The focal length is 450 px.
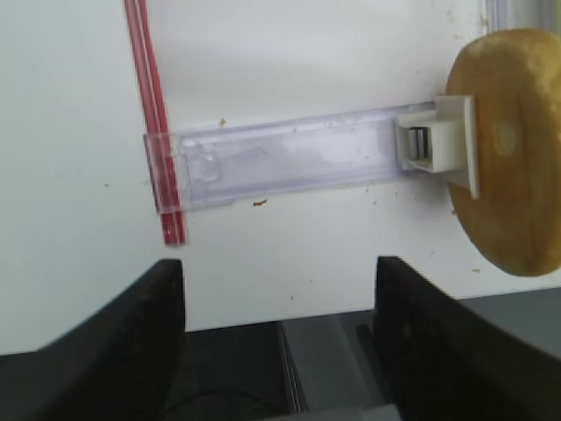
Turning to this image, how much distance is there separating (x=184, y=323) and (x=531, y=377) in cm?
8.4

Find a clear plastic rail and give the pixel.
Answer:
(277, 161)

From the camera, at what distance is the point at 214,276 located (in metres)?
0.237

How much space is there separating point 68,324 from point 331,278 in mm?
138

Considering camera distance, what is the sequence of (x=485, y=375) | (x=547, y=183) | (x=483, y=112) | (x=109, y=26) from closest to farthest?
1. (x=485, y=375)
2. (x=547, y=183)
3. (x=483, y=112)
4. (x=109, y=26)

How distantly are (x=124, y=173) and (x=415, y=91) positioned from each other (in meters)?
0.147

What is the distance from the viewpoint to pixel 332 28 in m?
0.210

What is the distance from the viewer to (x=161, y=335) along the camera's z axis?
101 millimetres

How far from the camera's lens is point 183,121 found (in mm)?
217

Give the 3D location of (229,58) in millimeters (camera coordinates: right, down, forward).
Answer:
(-24, -72, 211)

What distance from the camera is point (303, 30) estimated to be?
21.0 cm

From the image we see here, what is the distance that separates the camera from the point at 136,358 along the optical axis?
8.6 centimetres

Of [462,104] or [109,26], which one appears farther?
[109,26]

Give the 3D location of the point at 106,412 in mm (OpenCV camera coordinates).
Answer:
(-26, 30, 71)

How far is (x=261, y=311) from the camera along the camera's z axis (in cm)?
24.3

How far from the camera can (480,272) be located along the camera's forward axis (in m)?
0.243

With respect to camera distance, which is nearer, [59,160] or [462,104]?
[462,104]

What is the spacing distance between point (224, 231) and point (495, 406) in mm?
179
